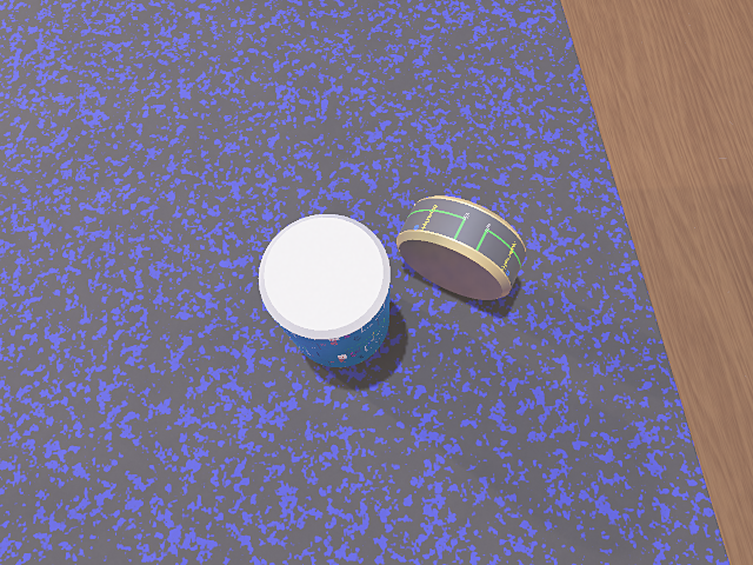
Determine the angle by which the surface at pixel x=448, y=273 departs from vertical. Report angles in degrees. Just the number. 0
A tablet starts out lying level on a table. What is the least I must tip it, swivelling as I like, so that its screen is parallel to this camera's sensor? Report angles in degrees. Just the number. 18
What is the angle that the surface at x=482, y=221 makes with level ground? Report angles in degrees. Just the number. 9
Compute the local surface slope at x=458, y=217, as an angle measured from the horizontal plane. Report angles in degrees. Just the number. 11
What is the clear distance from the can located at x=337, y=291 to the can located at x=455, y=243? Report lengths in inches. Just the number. 0.9
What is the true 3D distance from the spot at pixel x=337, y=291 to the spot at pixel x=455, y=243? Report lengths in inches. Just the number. 3.3
